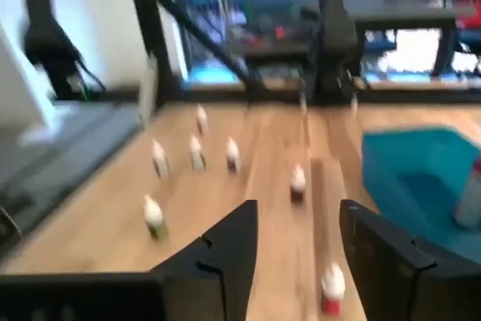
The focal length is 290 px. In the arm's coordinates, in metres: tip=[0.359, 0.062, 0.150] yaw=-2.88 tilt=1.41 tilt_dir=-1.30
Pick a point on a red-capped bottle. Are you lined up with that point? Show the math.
Red-capped bottle: at (330, 290)
Where the gripper would land if lowered vertically: below the image
Offset right in the image ≈ 0.026 m
Offset up in the image ≈ 0.060 m
Image right, in the arm's axes = (cos(yaw), sin(yaw)) = (cos(-2.88), sin(-2.88)) = (-0.966, -0.259)
Image up, in the arm's axes = (-sin(yaw), cos(yaw)) = (0.259, -0.966)
Move = offset right × image right + offset up × image up = 0.026 × (-0.966, -0.259) + 0.060 × (0.259, -0.966) = (-0.010, -0.065) m
New position = tip + move = (0.359, 0.062) + (-0.010, -0.065) = (0.349, -0.003) m
Length of the move = √((-0.010)² + (-0.065)²) = 0.066 m
Lined up (within 0.02 m)? 0.066 ≥ 0.02, so no
